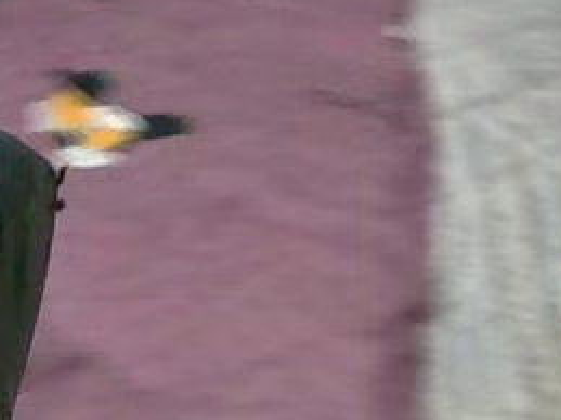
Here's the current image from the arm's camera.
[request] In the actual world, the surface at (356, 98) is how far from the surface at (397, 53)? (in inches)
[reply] 3.8
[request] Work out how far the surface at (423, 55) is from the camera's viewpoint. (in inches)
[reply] 36.1
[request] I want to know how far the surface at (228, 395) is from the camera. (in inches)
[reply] 20.0
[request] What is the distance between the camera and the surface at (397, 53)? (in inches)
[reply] 33.6
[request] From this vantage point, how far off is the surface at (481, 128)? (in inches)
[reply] 32.0
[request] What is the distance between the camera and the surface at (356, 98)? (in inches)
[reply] 31.0
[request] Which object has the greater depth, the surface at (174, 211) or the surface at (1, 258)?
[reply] surface at (174, 211)
